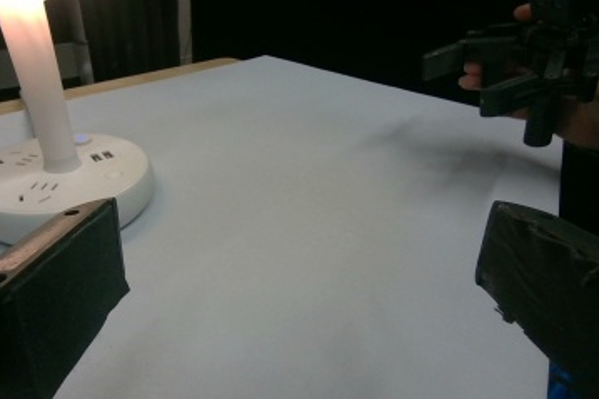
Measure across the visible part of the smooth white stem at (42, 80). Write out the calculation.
True size ≈ 2.2 cm
Edges: (20, 88), (58, 75)
Size in the image = √((58 − 20)² + (88 − 75)²) = 40 px
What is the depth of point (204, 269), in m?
0.222
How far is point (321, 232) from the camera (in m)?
0.262
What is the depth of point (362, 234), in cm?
26.4
